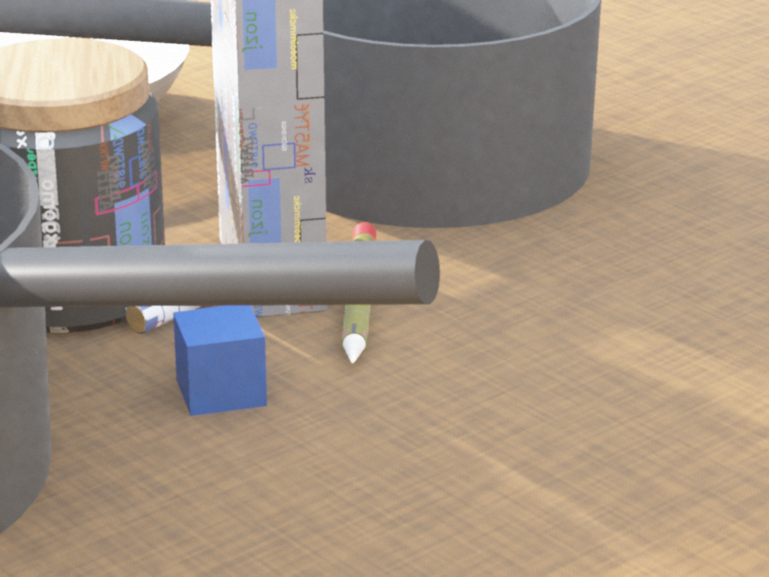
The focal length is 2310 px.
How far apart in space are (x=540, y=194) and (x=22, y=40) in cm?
33.8

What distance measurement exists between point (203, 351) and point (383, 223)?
207mm

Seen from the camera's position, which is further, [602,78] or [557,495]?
[602,78]

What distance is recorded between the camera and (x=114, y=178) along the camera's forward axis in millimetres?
1003

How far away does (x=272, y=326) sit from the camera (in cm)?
103.7

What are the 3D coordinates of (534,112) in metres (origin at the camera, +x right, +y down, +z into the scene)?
(0.073, -0.085, 1.120)

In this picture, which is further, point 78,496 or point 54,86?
point 54,86

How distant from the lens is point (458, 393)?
3.214 ft

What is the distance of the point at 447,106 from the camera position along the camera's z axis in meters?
1.102

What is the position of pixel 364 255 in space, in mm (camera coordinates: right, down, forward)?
(-7, -11, 774)

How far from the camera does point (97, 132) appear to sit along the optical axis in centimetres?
99.3

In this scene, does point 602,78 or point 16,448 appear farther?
point 602,78

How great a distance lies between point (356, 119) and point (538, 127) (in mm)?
89

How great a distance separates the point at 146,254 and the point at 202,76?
0.522 m

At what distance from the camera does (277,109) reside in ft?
3.288

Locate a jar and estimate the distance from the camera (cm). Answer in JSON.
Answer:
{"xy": [85, 150], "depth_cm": 99.0}

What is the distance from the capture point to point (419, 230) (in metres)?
1.129

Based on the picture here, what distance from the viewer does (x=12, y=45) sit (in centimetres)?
104.4
